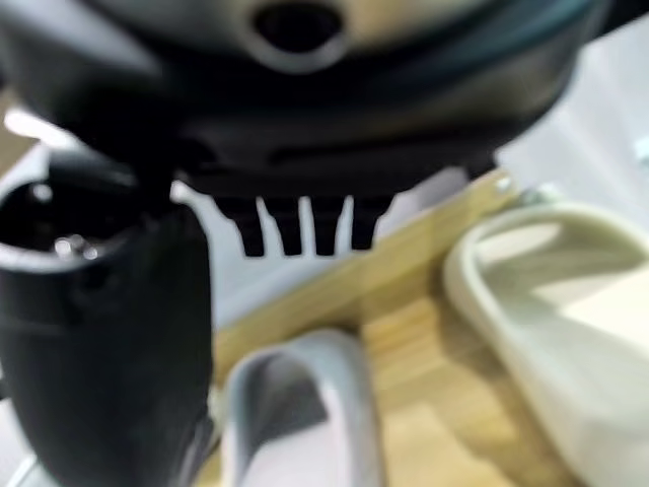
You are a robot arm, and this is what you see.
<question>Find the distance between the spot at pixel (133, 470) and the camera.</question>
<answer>2.8 in</answer>
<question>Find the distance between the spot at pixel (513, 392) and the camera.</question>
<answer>6.4 in</answer>
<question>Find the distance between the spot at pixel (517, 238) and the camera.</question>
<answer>7.2 in</answer>
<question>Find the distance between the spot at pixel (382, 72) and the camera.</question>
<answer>1.7 in</answer>
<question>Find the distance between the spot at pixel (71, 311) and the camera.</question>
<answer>2.1 in</answer>
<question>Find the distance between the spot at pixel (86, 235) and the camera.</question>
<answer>2.4 in</answer>
